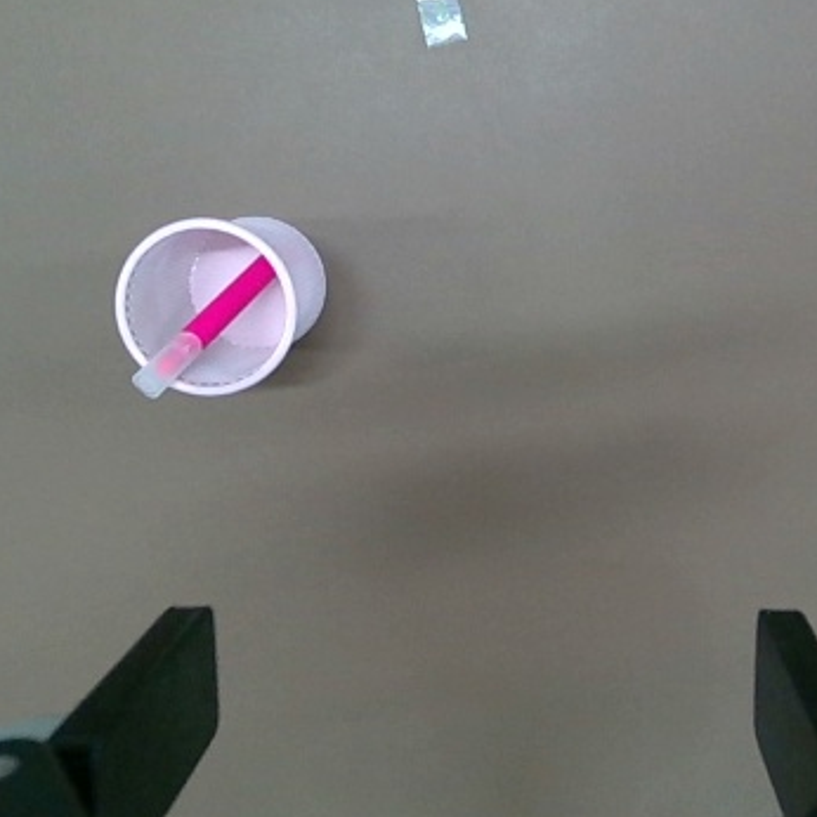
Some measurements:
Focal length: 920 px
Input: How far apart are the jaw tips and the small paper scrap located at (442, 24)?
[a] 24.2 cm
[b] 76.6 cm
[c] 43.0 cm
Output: c
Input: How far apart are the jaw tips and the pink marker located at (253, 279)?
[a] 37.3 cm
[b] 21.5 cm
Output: a
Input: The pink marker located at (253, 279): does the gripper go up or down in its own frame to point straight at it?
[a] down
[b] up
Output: b
